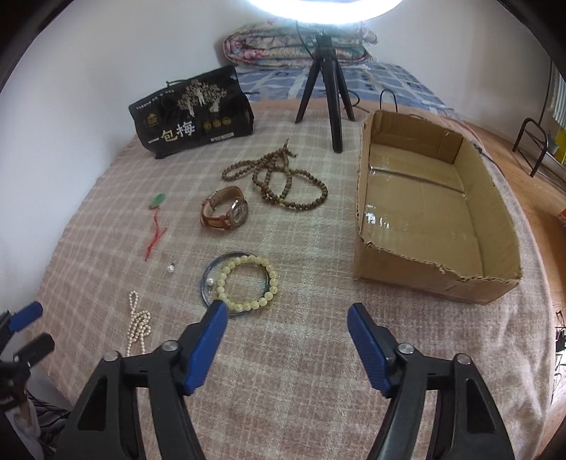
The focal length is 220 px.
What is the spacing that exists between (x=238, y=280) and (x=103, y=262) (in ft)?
0.792

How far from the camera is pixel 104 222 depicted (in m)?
0.303

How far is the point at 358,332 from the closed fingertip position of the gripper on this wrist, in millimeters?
54

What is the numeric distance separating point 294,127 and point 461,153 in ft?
1.013

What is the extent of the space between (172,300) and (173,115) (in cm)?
34.7

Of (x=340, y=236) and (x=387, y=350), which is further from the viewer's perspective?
(x=340, y=236)

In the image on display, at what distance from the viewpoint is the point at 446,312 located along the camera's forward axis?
0.161 meters

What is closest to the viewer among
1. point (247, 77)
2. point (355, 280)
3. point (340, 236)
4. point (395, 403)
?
point (395, 403)

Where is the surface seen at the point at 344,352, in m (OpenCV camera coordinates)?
(0.049, 0.088, 0.161)

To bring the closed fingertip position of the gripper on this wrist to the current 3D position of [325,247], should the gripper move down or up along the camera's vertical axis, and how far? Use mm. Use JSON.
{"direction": "up", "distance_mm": 34}

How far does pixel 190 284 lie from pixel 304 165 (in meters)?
0.220

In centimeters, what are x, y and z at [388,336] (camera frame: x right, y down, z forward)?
(3.9, 3.5, 7.1)

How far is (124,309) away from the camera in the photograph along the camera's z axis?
20.8 cm

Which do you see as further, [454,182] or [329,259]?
[454,182]

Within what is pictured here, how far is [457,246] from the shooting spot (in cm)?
18.7

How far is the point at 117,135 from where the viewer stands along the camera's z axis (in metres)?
0.442

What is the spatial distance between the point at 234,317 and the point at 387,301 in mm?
143

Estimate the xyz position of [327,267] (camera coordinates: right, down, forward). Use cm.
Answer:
(4.1, 2.1, 20.8)

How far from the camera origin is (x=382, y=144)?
1.000 ft

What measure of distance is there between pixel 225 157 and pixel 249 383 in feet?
1.093

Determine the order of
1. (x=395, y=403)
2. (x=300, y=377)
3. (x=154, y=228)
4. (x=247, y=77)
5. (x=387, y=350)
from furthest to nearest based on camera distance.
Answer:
1. (x=247, y=77)
2. (x=154, y=228)
3. (x=300, y=377)
4. (x=387, y=350)
5. (x=395, y=403)

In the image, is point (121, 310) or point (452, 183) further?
point (452, 183)

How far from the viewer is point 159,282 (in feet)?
0.732

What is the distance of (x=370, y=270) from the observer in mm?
163

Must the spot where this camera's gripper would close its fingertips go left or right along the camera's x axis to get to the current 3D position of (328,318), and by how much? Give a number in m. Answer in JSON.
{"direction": "right", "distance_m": 0.037}

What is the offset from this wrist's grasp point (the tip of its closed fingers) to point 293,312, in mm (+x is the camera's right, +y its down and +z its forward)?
(6, 23, 58)

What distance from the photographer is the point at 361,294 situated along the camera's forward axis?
18.8 cm
